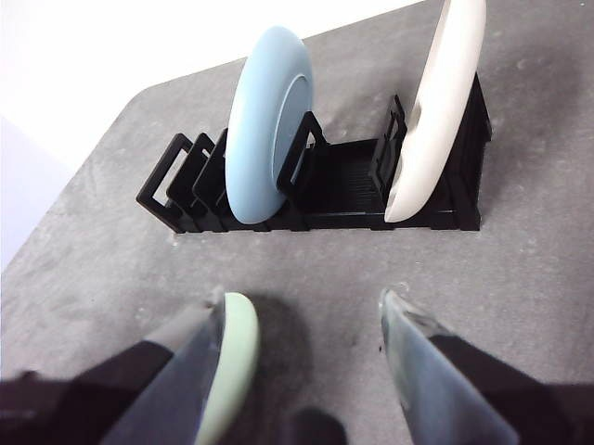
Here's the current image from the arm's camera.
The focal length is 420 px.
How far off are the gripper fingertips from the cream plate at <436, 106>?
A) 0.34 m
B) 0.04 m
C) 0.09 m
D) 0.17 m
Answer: D
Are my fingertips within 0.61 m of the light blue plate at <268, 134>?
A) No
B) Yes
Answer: B
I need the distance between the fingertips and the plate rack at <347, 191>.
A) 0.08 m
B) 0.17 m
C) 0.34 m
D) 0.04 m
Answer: C
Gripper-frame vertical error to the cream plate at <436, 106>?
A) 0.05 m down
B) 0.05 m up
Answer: B
